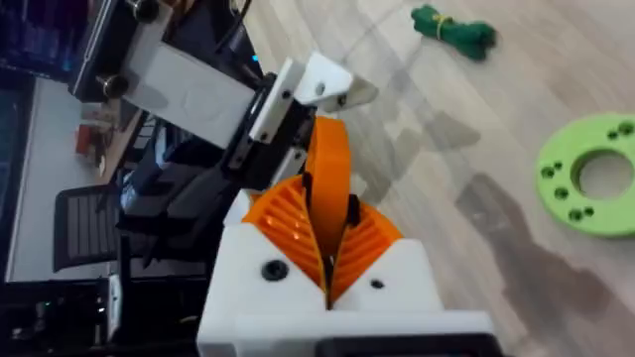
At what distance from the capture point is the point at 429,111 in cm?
40.1

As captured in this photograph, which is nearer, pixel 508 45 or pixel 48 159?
pixel 508 45

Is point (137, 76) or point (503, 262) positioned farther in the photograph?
point (503, 262)

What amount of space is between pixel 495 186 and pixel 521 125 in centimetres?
6.0

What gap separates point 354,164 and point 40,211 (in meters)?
2.242

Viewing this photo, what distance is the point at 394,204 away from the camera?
41.9 cm

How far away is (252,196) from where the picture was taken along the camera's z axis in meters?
0.321

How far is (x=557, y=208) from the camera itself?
0.279 metres

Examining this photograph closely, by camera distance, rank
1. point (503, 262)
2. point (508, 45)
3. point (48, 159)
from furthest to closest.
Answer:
point (48, 159) > point (508, 45) > point (503, 262)

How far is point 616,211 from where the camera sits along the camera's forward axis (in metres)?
0.253

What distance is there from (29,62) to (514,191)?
2207 mm

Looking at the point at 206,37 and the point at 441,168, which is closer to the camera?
the point at 441,168

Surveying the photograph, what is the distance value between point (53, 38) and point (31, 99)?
32.38 inches

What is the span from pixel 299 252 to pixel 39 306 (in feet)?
3.948

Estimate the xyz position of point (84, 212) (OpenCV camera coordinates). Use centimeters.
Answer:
(-114.1, 19.2, 174.6)

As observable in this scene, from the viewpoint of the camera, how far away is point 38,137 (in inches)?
87.14

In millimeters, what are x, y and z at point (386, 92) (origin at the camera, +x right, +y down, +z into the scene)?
(80, -100, 451)

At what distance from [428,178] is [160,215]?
0.413m

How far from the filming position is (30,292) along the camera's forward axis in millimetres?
1439

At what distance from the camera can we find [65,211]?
1702mm

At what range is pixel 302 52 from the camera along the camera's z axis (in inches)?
23.57

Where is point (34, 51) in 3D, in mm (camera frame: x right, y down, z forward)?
(-1369, -581, 1726)

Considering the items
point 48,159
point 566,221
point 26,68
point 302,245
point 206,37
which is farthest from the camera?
point 48,159
